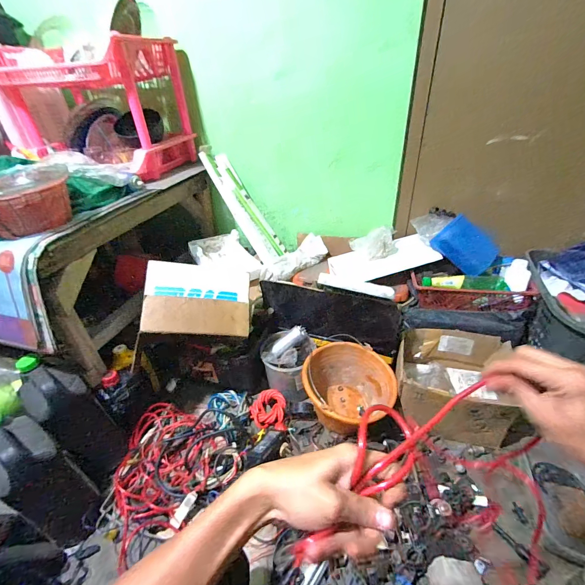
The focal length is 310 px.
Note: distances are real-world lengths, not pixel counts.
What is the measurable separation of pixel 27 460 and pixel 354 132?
1.191 m

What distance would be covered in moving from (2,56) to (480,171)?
143.8cm

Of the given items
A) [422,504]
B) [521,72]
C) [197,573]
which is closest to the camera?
[197,573]

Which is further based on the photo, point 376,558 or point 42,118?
point 42,118

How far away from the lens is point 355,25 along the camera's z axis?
876 mm

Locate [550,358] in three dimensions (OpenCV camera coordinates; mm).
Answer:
(257, 66, 312)

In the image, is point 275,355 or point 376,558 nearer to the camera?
point 376,558

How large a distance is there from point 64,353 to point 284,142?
935 millimetres

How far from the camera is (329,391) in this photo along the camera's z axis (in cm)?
98.8

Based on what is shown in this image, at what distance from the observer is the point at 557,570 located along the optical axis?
0.608 metres

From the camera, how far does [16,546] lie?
623mm

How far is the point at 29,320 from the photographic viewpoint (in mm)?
672

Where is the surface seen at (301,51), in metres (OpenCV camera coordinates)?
(0.028, -0.736, 0.955)

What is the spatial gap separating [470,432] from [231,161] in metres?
1.155

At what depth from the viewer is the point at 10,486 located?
0.593m

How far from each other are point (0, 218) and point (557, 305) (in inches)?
50.58

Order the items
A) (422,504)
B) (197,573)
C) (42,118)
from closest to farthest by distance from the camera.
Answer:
1. (197,573)
2. (422,504)
3. (42,118)

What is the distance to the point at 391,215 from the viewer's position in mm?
1090

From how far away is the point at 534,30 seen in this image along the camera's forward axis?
83.5cm

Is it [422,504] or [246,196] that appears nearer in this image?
[422,504]

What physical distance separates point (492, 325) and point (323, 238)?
0.618m

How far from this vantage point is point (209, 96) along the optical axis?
1.051m

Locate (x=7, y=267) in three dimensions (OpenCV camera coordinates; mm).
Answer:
(-581, -52, 638)
